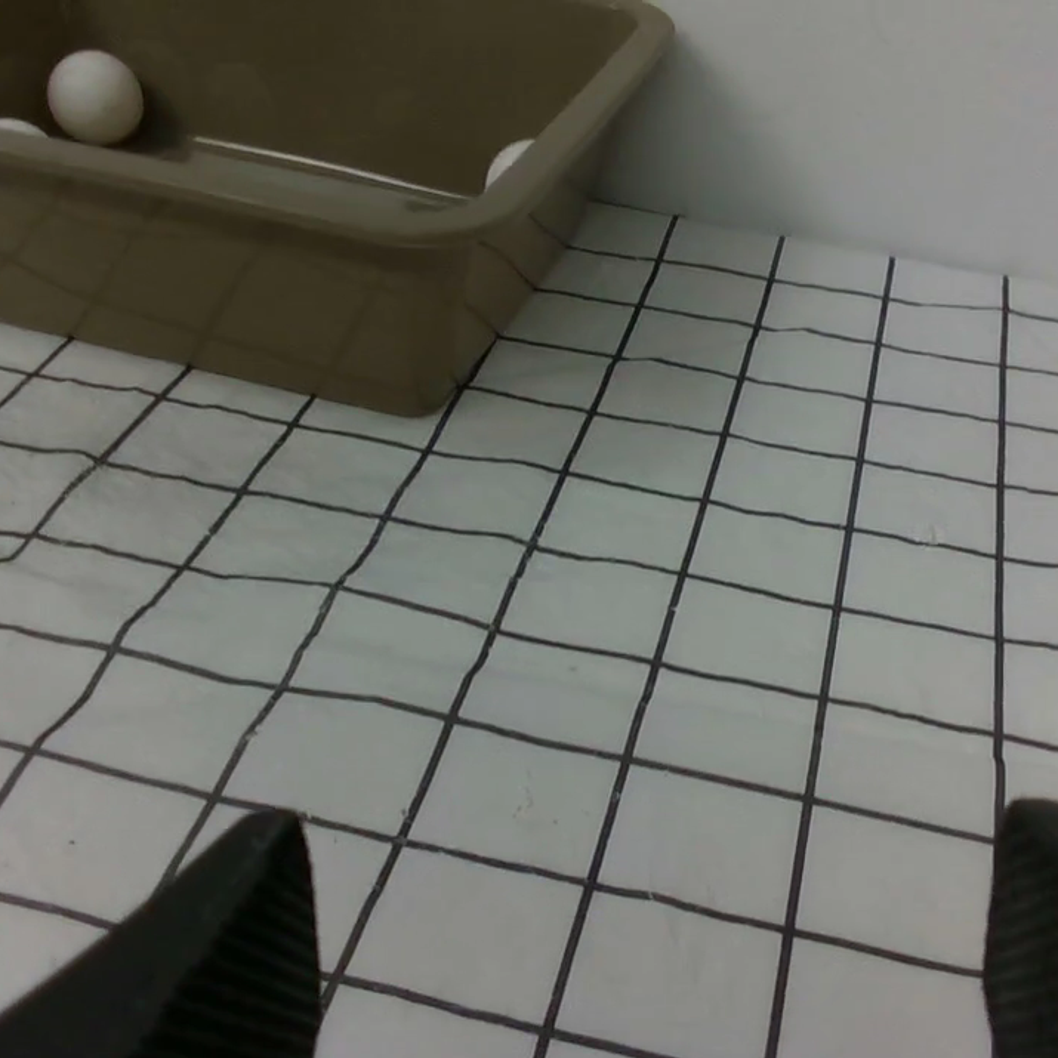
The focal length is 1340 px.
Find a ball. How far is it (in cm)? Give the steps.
Position in the image: (92, 93)
Edge pixels: (48, 97), (142, 97)
Apparent size = 142 - 48 = 94 px
Actual size ≈ 4.0 cm
Distance from the camera = focal length * actual size / apparent size = 1340 * 4.0 / 94 = 57.0 cm
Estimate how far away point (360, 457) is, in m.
0.447
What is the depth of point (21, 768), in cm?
33.4
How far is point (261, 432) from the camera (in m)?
0.455
